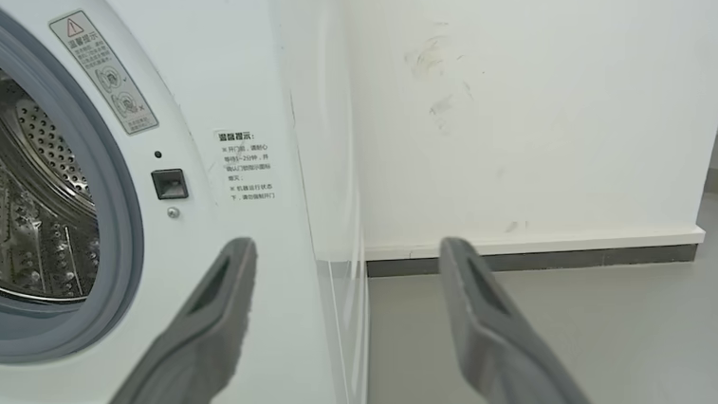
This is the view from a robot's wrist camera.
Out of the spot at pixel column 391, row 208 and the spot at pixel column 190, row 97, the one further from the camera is the spot at pixel column 391, row 208.
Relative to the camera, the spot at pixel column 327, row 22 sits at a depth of 49.1 centimetres.
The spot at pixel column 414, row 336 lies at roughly 87.8 centimetres from the camera.
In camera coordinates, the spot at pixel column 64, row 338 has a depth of 40.3 centimetres.
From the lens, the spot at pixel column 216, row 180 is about 30.9 centimetres away.
